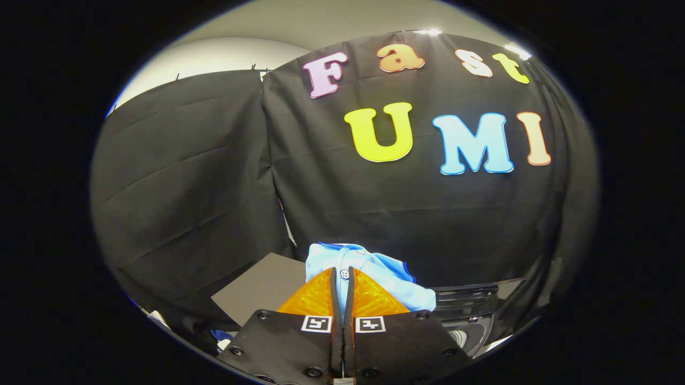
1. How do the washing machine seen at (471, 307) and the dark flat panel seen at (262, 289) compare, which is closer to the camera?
the washing machine
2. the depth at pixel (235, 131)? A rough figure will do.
78 cm
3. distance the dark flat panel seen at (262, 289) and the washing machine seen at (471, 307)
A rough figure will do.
56 cm
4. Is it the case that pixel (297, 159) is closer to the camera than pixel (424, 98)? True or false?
false
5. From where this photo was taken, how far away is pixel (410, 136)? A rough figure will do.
73 cm
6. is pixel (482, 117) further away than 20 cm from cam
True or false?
true
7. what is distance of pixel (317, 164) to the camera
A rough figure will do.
91 cm
